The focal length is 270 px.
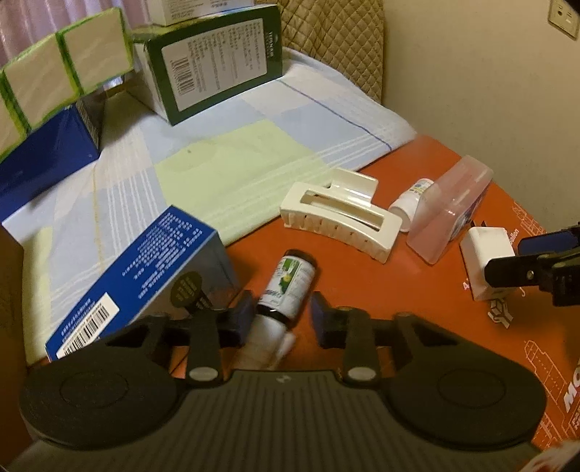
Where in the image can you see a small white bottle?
(411, 203)

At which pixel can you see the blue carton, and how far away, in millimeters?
[138,276], 120 millimeters

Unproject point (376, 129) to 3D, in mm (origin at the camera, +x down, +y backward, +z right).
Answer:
(-117, -286, 108)

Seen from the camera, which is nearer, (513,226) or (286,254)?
(286,254)

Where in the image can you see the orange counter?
(363,291)

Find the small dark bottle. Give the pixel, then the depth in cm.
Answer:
(288,287), 15.8 cm

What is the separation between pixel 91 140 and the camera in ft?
0.894

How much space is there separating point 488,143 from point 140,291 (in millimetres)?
839

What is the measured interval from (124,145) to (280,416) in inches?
14.34

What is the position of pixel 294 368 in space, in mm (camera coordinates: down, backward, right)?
(83, -149, 7)

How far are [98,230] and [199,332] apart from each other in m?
0.207

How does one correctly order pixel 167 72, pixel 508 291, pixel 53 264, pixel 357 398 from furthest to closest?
pixel 167 72 → pixel 53 264 → pixel 508 291 → pixel 357 398

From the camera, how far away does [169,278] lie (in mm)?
120

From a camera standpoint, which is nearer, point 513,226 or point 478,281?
point 478,281

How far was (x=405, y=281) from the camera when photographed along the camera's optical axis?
0.587 ft

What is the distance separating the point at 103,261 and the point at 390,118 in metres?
0.356

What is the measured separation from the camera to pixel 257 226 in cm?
21.2

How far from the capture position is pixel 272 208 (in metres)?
0.220

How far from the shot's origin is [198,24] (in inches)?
9.58

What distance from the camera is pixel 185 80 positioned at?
0.287 metres

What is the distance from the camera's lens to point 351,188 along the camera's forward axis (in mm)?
196
